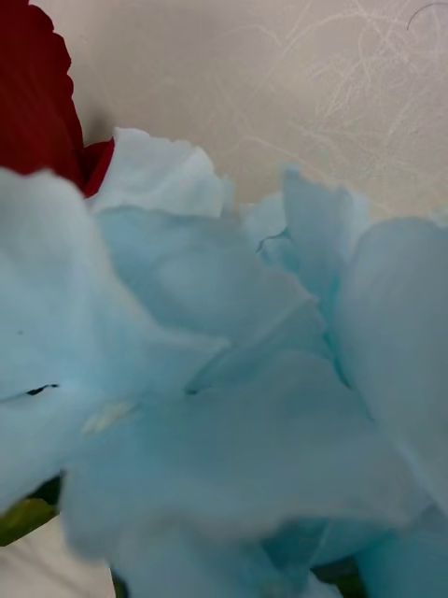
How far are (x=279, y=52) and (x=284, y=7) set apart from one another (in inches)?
0.42

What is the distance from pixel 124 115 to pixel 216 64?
3.1cm

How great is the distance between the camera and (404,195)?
0.09m

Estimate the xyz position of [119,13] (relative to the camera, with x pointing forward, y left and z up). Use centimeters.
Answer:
(10.7, 3.0, 8.5)

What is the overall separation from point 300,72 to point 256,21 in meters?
0.02

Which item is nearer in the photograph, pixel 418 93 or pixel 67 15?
pixel 418 93

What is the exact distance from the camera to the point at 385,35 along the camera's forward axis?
3.52 inches

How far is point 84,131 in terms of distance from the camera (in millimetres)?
116

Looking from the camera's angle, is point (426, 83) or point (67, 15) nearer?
point (426, 83)

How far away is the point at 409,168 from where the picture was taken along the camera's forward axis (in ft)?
0.30

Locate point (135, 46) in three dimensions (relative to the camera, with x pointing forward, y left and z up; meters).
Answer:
(0.107, 0.025, 0.075)

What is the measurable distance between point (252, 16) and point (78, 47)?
55 millimetres

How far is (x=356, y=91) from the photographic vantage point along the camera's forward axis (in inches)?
3.67

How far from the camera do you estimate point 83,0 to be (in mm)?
110

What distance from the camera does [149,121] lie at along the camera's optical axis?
0.361 ft

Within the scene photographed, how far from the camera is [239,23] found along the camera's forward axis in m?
0.10

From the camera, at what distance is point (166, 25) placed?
0.341 feet

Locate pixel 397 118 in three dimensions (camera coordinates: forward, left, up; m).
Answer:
(0.092, -0.045, 0.046)
